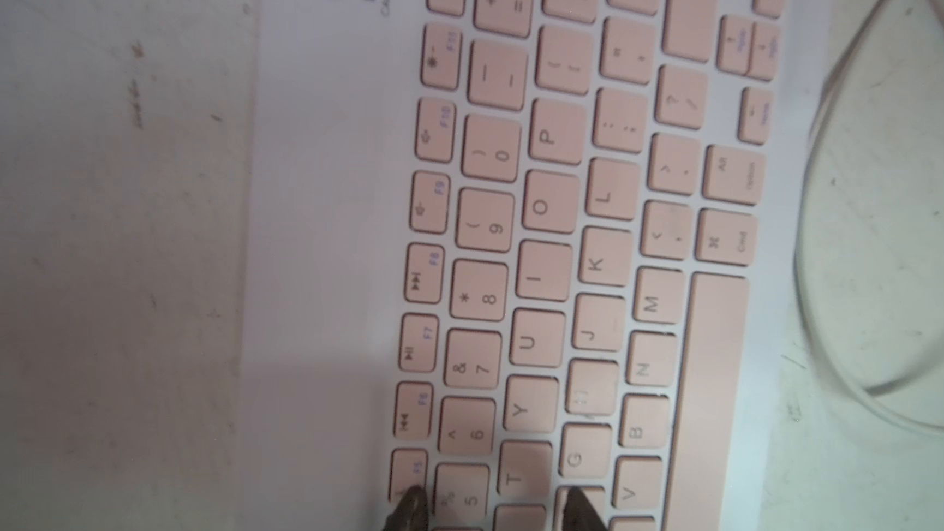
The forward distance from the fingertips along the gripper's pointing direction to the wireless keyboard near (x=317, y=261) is twenty-one millimetres.
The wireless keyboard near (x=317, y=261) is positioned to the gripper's left.
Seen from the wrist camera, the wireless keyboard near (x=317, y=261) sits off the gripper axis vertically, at fifty-six millimetres up.
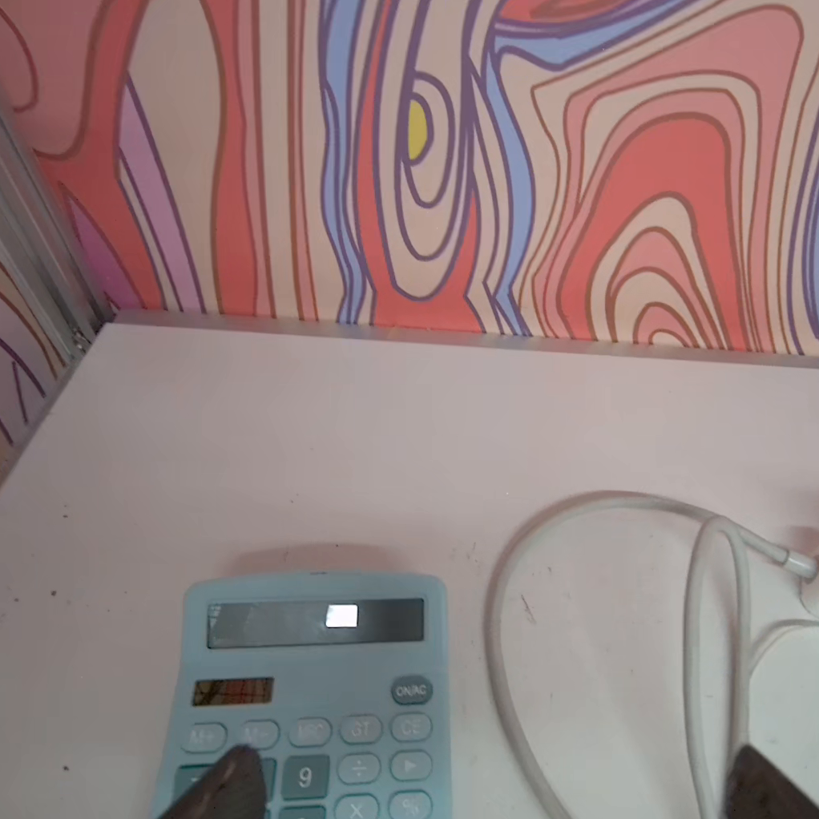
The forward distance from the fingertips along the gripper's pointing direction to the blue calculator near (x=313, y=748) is eighty-nine millimetres.
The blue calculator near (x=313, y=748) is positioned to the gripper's left.
